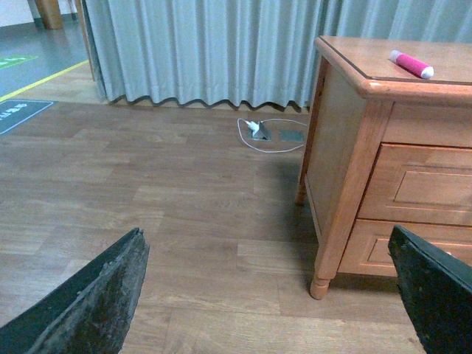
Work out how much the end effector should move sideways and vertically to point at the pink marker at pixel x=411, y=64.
0.25 m right; 0.01 m up
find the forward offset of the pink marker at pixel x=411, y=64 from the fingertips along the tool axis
about 0.37 m
